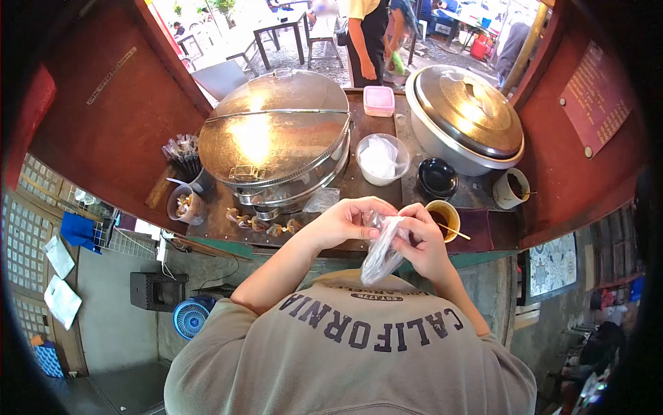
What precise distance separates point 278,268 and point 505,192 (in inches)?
25.31

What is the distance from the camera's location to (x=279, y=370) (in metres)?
0.15

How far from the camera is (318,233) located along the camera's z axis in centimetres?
32.1

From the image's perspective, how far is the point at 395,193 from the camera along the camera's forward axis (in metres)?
0.59

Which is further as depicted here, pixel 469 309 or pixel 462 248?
pixel 462 248

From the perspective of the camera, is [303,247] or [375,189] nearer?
[303,247]

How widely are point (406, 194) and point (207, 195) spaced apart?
0.64 metres

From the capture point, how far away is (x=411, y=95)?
0.49 m

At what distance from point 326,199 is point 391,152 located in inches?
9.17

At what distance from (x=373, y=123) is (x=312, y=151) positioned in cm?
37.2

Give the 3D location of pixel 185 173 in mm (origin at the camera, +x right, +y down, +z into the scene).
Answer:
(-453, -139, 546)

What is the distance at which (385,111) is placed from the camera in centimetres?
65.1

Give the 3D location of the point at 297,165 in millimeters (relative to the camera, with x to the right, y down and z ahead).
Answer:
(-64, -105, 410)

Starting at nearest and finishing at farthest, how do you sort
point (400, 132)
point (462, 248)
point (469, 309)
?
point (469, 309)
point (462, 248)
point (400, 132)

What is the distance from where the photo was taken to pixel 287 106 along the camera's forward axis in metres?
0.47

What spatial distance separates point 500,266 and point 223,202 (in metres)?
1.23

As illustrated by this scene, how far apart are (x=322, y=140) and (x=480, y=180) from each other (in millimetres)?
527

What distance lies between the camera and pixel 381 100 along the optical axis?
25.13 inches

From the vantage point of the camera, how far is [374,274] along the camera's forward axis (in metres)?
0.29

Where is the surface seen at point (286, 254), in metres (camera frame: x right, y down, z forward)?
(-0.069, 0.058, 0.335)

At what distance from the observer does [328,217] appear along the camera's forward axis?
12.91 inches

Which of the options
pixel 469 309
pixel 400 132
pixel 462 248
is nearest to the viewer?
pixel 469 309
